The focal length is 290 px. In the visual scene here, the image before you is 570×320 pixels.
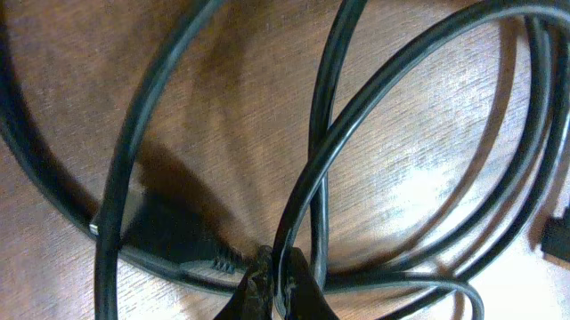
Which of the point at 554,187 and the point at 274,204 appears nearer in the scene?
the point at 274,204

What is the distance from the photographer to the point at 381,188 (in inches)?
4.85

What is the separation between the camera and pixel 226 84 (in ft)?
0.311

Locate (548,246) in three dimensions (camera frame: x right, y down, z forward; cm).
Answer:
(14.4, 4.7, 15.7)

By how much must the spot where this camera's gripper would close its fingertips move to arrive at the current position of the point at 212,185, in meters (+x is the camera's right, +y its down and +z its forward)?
(-0.026, -0.025, 0.012)

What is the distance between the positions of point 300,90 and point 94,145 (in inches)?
2.77

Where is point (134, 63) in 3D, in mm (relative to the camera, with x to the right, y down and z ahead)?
(-46, -30, 87)

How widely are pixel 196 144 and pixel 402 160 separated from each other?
0.082 m

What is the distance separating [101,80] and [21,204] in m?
0.051

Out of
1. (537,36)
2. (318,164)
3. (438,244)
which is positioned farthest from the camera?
(438,244)

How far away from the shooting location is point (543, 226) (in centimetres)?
15.5

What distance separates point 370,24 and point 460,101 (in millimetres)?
50

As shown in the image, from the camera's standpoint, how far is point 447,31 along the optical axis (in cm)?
8.8

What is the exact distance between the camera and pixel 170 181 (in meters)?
0.103

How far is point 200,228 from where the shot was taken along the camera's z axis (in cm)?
10.4

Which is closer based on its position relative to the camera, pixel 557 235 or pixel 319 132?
pixel 319 132

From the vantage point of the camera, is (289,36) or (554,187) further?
(554,187)

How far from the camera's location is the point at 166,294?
4.73 inches

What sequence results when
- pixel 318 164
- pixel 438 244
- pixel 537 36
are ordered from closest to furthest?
1. pixel 318 164
2. pixel 537 36
3. pixel 438 244

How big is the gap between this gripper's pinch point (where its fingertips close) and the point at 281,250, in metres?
0.009

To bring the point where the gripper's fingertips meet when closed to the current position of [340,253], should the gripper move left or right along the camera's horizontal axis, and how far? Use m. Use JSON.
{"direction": "right", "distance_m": 0.026}

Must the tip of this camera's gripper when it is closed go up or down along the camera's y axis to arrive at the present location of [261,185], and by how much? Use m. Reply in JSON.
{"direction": "up", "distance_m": 0.024}

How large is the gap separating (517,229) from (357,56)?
128 mm

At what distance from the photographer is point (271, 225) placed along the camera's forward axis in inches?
4.66

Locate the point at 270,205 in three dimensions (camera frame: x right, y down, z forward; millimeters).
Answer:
(-6, 18, 115)

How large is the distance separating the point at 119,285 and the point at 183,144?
65 millimetres

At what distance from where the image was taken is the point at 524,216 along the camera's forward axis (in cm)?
14.6
